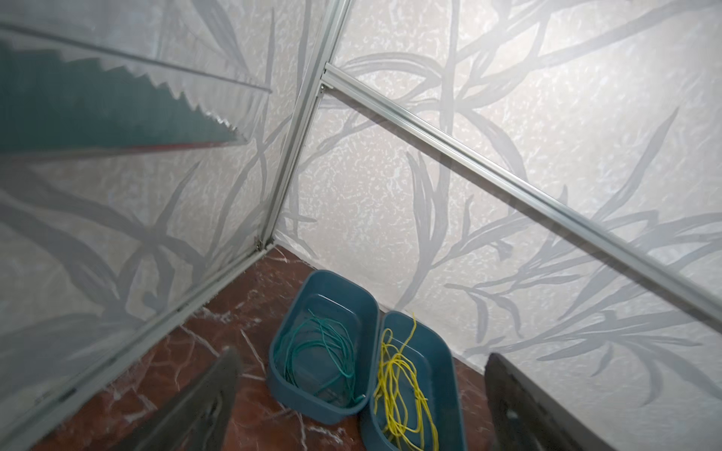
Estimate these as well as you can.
### what is distance of the spot at column 432, row 58 to the camera
About 459 mm.

### how far away is the spot at column 129, row 272 from the camera in this shot
It's about 347 mm away.

### Now find how far the spot at column 252, row 379 is from the spot at column 432, row 58.
approx 586 mm

